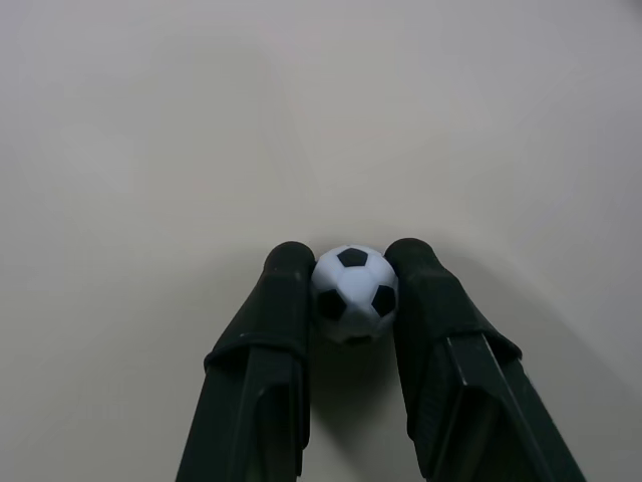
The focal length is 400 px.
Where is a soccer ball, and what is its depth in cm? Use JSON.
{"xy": [354, 294], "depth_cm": 7.7}
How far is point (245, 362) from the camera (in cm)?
6.2
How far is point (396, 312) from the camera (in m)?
0.08
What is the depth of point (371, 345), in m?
0.10
